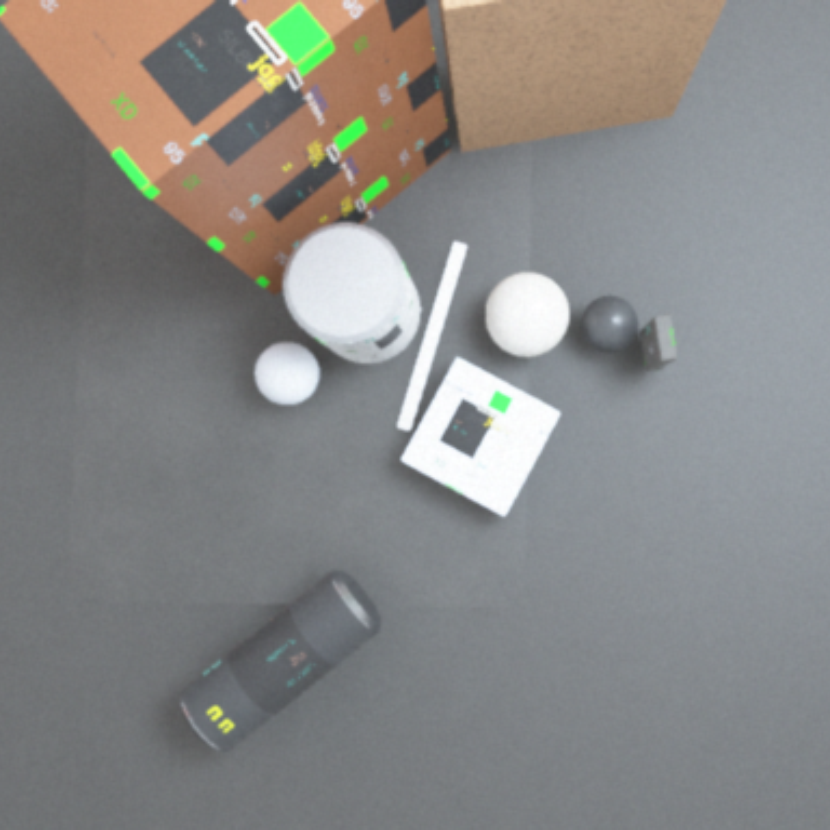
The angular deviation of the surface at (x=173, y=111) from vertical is 90°.
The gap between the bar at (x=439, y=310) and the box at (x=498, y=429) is 8 mm.
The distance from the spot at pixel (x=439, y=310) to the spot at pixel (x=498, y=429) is 100 mm.
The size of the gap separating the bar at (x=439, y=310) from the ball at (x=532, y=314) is 33 mm.
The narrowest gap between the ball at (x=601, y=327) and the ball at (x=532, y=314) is 10 mm.
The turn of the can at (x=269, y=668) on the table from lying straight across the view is 38°.
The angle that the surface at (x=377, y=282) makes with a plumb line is 90°.
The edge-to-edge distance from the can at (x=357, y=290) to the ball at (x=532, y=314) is 48 mm.
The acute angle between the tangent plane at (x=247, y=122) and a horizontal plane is 89°.
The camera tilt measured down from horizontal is 84°.
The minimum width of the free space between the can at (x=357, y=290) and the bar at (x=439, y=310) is 7 mm.
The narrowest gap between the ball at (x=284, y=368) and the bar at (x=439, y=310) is 62 mm.
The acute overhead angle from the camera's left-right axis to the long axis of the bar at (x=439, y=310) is 73°.
